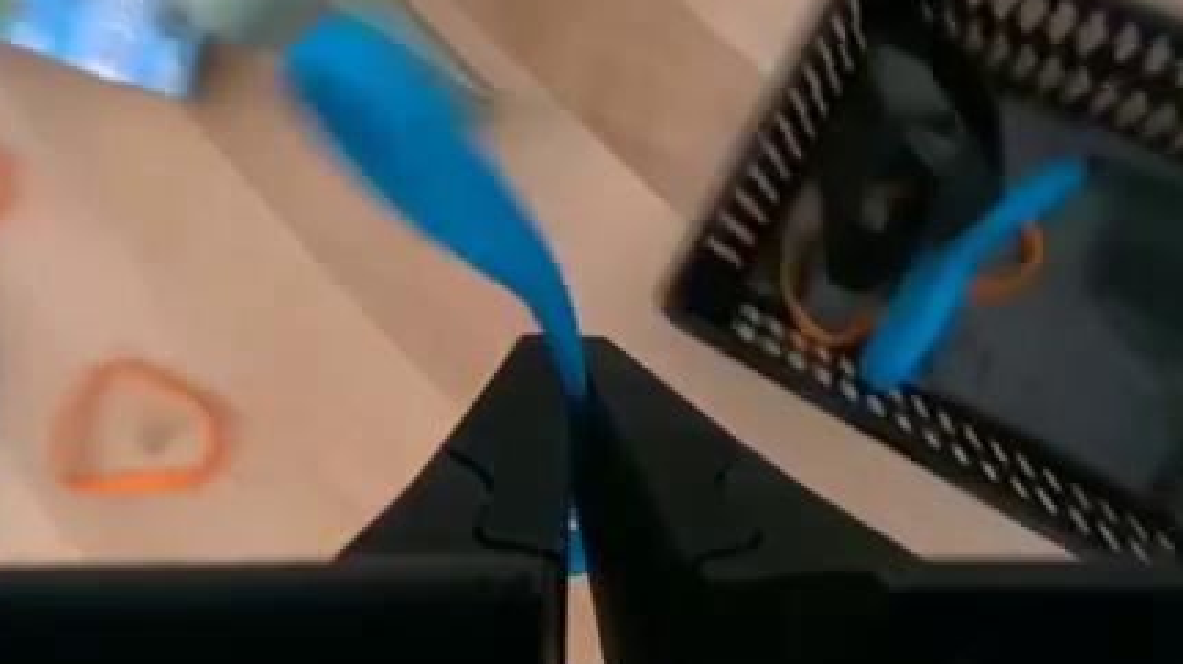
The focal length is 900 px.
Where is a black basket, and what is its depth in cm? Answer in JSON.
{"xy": [1156, 465], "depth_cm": 22.7}
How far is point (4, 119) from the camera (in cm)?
33.9
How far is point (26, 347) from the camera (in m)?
0.330
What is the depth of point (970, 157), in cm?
22.4
